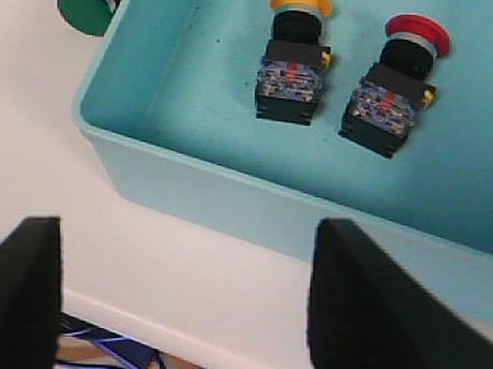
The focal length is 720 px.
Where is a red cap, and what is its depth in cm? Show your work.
Location: (411, 24)
Opposite edges: (389, 19), (449, 43)
Size in pixels = sqrt((449 - 389)^2 + (43 - 19)^2) = 65 px
True size: about 3.6 cm
Depth = focal length * true size / size in pixels = 720 * 3.6 / 65 = 39.9 cm
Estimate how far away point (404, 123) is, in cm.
38.7
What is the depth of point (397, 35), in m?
0.417
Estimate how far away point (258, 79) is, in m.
0.406
